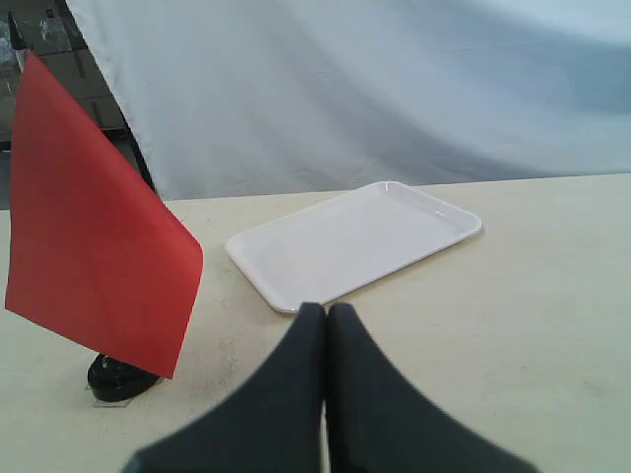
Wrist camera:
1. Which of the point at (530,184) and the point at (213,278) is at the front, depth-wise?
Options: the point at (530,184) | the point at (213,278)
the point at (213,278)
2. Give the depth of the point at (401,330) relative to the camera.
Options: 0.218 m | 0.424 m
0.424 m
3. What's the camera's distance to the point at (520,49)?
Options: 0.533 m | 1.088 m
1.088 m
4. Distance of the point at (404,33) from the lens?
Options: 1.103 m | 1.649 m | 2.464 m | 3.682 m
1.103 m
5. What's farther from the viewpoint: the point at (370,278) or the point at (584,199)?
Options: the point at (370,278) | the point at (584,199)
the point at (584,199)
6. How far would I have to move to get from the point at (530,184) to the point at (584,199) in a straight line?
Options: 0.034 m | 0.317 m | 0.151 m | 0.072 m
0.072 m
